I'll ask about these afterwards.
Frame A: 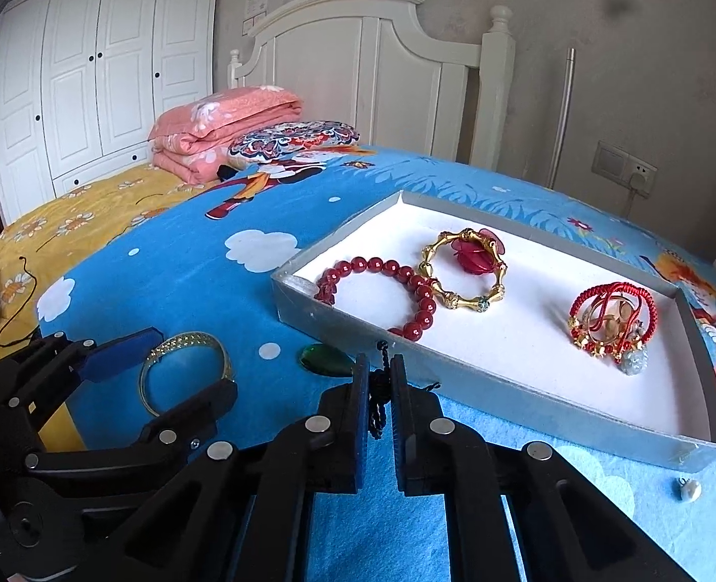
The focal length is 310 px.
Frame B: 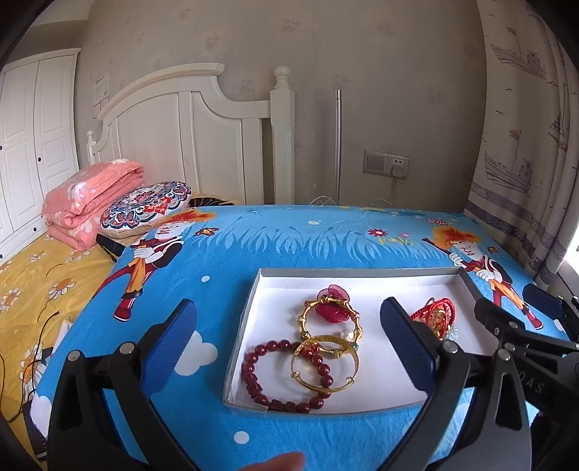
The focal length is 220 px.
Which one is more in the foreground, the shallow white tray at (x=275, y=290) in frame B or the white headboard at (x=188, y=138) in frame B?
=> the shallow white tray
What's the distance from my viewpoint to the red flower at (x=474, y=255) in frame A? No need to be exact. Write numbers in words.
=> two hundred twelve millimetres
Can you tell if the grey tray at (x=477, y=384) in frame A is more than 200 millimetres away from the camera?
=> no
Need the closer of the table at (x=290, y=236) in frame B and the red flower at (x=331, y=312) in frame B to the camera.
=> the red flower
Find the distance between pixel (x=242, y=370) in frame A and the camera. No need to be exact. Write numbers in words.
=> one hundred fifty-eight millimetres
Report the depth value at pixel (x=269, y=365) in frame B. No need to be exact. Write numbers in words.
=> one hundred eighty-five millimetres
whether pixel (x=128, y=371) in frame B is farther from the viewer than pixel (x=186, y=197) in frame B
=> no
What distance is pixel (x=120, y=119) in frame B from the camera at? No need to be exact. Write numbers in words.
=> eight hundred seventy-six millimetres
